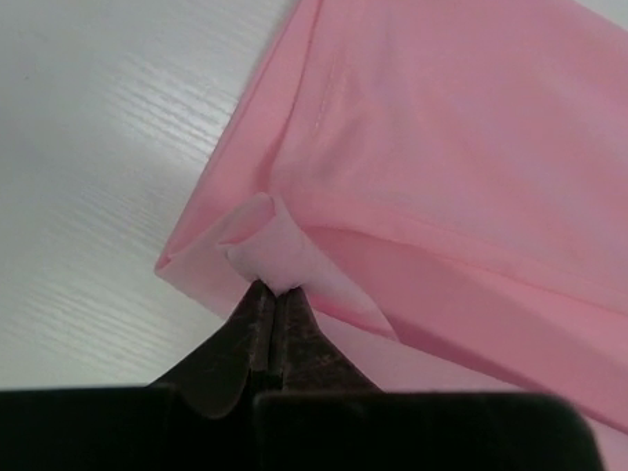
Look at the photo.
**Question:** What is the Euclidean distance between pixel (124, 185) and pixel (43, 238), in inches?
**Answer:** about 1.7 in

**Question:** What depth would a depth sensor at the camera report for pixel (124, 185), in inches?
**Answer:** about 9.2 in

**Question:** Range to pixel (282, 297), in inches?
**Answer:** about 5.2 in

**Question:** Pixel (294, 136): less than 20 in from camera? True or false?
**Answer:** true

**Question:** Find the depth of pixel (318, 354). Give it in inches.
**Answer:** about 3.7 in

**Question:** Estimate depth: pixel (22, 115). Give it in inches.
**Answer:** about 9.0 in

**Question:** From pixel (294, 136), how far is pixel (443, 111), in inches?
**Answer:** about 2.7 in

